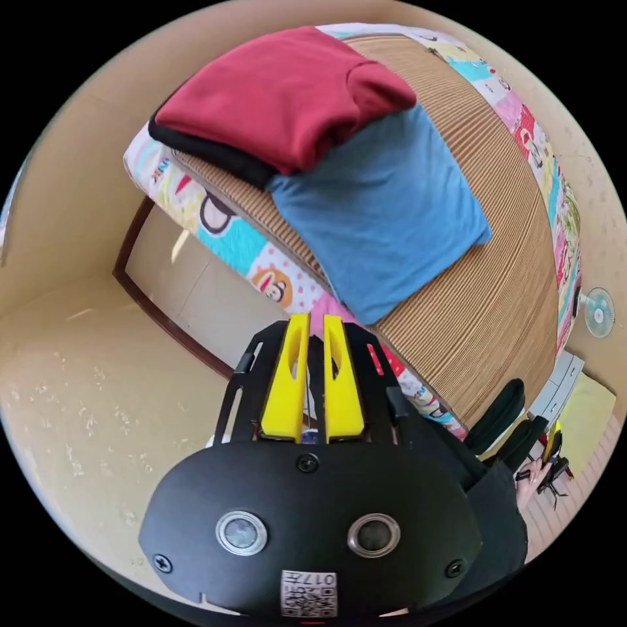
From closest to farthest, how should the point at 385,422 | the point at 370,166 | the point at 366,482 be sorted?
the point at 366,482, the point at 385,422, the point at 370,166

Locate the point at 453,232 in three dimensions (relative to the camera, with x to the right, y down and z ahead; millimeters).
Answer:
(191, -121, 196)

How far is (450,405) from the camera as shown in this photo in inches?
12.11

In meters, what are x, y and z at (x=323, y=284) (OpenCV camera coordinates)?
(0.009, -0.043, 0.219)

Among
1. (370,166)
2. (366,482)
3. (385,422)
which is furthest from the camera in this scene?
(370,166)

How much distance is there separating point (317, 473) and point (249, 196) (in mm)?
240

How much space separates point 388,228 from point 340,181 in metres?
0.074

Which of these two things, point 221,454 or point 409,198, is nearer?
point 221,454

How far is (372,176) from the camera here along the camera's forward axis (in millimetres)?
160

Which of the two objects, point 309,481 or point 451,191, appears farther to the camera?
point 451,191

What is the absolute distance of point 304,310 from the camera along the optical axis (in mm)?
239

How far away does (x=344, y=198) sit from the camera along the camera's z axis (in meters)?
0.163

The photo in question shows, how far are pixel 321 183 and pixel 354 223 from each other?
0.055m

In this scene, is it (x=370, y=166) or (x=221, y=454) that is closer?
(x=221, y=454)

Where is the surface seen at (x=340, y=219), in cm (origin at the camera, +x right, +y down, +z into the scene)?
(2.5, -10.2, 17.0)

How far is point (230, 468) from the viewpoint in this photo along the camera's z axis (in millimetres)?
41

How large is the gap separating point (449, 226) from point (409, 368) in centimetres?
21.9

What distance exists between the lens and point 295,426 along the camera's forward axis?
0.203ft

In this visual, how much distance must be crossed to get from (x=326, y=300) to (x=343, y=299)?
29 millimetres

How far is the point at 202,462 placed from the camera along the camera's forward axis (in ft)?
0.137

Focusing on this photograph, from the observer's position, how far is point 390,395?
0.073m

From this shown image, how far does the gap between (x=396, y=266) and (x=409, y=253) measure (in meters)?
0.025

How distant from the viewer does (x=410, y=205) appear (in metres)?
0.179
